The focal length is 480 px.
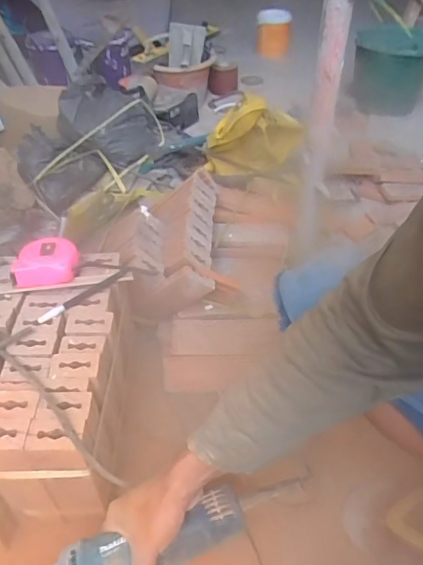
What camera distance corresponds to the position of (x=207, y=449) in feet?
1.563

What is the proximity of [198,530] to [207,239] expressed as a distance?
20.86 inches

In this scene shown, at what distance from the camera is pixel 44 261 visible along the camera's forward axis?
0.679 meters

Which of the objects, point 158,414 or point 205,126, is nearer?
point 158,414

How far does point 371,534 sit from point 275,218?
0.620m

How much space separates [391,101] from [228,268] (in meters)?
1.012

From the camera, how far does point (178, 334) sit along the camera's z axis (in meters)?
0.827

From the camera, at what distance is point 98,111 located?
4.176 ft

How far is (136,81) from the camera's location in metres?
1.702

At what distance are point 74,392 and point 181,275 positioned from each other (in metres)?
0.283

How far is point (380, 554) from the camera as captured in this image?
2.010 feet

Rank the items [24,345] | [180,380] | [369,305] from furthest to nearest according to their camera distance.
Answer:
[180,380], [24,345], [369,305]

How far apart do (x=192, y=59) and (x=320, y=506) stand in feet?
4.548

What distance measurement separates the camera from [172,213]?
941 mm

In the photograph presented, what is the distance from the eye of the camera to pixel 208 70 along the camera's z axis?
165.8cm

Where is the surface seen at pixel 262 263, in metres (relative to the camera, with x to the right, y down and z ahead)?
(0.103, -0.038, 0.955)

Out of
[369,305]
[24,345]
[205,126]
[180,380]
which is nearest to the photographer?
[369,305]

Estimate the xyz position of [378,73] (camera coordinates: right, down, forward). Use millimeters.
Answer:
(530, -661, 1513)

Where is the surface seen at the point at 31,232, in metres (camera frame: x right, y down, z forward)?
(-0.442, -0.124, 1.167)

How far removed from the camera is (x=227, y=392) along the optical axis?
2.648 feet

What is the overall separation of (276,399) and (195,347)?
37.1cm

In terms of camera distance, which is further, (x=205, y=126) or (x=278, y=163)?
(x=205, y=126)
